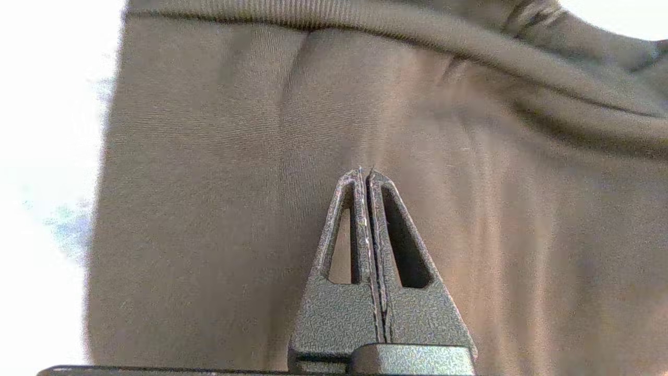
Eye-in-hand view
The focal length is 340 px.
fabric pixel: (209, 156)
